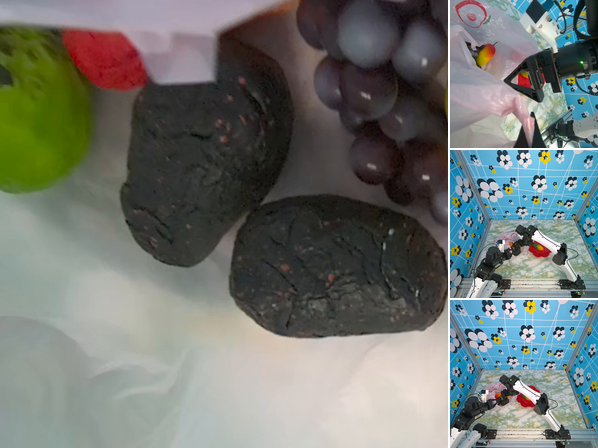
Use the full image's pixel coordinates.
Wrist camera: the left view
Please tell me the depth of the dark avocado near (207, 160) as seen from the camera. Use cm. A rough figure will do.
20 cm
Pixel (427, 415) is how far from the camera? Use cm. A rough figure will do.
22 cm
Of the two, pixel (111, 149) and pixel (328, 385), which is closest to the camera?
pixel (328, 385)
